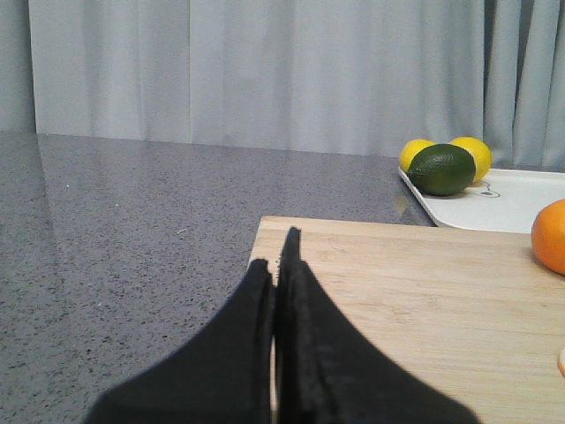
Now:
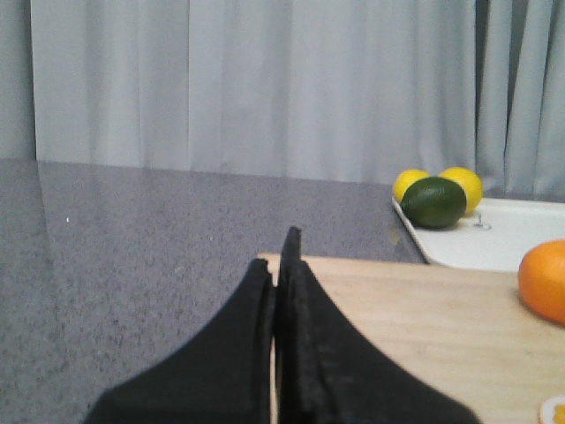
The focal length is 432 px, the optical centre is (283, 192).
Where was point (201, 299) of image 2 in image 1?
[205, 257]
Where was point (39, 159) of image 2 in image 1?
[39, 132]
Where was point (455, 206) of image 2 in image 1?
[464, 173]
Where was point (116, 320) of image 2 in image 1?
[117, 275]
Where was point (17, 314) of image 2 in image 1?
[15, 269]
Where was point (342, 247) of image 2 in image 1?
[348, 212]
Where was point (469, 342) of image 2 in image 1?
[481, 295]
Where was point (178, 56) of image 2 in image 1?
[179, 25]
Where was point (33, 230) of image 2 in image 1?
[32, 195]
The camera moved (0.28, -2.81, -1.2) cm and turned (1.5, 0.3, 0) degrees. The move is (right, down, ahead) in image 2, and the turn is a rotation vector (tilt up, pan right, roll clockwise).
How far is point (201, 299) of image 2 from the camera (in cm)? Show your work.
In image 1: (205, 257)
Lens distortion: small
Corrected for the turn = (205, 257) rotated by (-1.5, -0.3, 0) degrees = (202, 269)
Shift in y = 269 - 299 = -30 px
Pixels from centre = 269 - 192 = 77 px
Depth = (focal length * move down - pixels from centre * move ahead) / shift = (432 * (-2.81) - 77 * (-1.2)) / (-30) = (-1213.92 - (-92.4)) / (-30) = -1121.52 / (-30) = 37.4 cm
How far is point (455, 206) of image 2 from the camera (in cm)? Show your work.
In image 1: (464, 173)
Lens distortion: small
Corrected for the turn = (464, 173) rotated by (-1.5, -0.3, 0) degrees = (461, 184)
Shift in y = 184 - 206 = -22 px
Pixels from centre = 184 - 192 = -8 px
Depth = (focal length * move down - pixels from centre * move ahead) / shift = (432 * (-2.81) - (-8) * (-1.2)) / (-22) = (-1213.92 - 9.6) / (-22) = -1223.52 / (-22) = 55.6 cm
